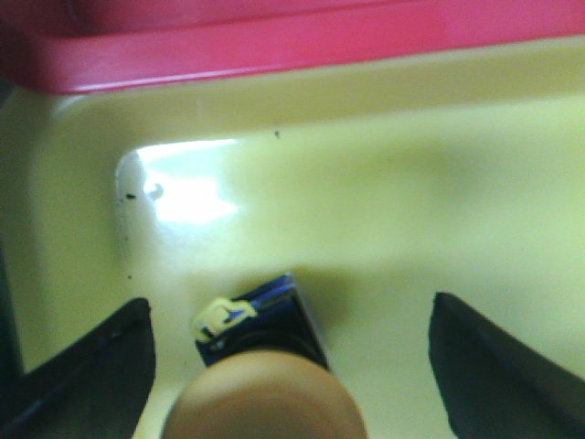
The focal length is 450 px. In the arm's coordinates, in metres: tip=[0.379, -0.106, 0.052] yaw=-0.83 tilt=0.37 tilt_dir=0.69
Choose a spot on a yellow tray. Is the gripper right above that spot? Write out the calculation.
Yellow tray: pixel (395, 182)
Going straight down, the gripper lands at: (301, 332)
Error right in the picture ≈ 0.034 m
Error up in the picture ≈ 0.040 m
Picture right, in the arm's axes = (cos(yaw), sin(yaw)) = (cos(-0.83), sin(-0.83)) = (0.675, -0.738)
Picture up, in the arm's axes = (-sin(yaw), cos(yaw)) = (0.738, 0.675)
Move = error right · picture right + error up · picture up = 0.034 · (0.675, -0.738) + 0.040 · (0.738, 0.675) = (0.052, 0.002) m
New position = tip + move = (0.379, -0.106) + (0.052, 0.002) = (0.431, -0.104) m
Length of the move = √(0.052² + 0.002²) = 0.052 m
Lined up (within 0.02 m)? 0.052 ≥ 0.02, so no
